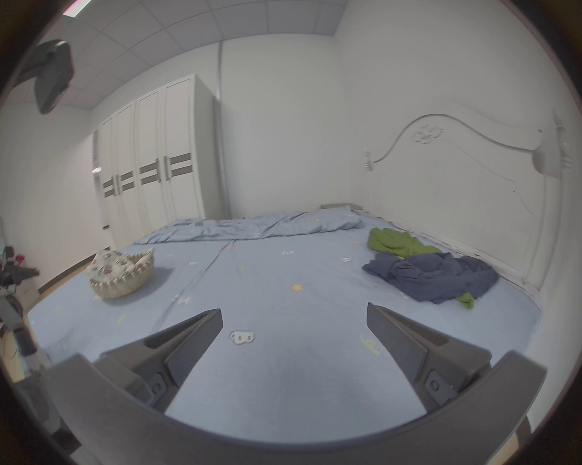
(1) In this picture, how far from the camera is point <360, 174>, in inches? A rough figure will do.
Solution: Roughly 59 inches
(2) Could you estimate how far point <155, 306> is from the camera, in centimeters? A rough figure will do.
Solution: Roughly 33 centimeters
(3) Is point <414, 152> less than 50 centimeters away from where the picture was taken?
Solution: Nope
